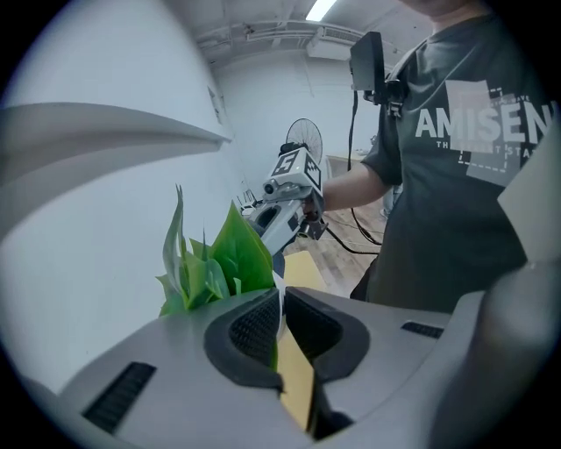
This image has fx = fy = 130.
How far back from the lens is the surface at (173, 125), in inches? That's 19.7 inches.
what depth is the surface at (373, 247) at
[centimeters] Maybe 133.9 centimeters.
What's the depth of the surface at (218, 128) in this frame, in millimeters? The camera is 1336 millimeters from the surface at (218, 128).
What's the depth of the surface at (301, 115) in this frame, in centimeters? Around 204.6 centimeters.
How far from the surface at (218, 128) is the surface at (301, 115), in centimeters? Around 160.2 centimeters, point to point.
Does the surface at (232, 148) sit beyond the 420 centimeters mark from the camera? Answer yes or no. no
